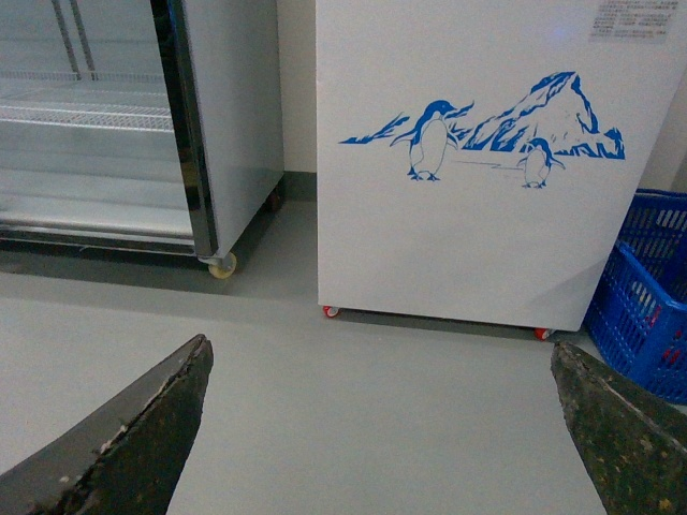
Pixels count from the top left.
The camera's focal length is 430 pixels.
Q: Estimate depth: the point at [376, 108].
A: Roughly 64.2 cm.
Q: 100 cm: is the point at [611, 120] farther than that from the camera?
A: No.
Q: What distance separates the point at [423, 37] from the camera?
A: Roughly 58.6 cm.
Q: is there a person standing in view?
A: No, nobody is in view.
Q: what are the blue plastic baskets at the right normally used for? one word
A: Carrying
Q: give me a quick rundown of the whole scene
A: A white cabinet on small casters, with a blue drawing of penguins and mountains, stands on a grey floor. To its left is a metal-framed unit with shelving inside, and blue plastic baskets are at the right edge. Two dark gripper fingers come in from the bottom corners.
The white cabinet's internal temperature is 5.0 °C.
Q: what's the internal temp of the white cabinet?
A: 5.0 °C
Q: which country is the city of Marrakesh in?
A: Morocco
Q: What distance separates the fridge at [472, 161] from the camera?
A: Roughly 66.1 cm.
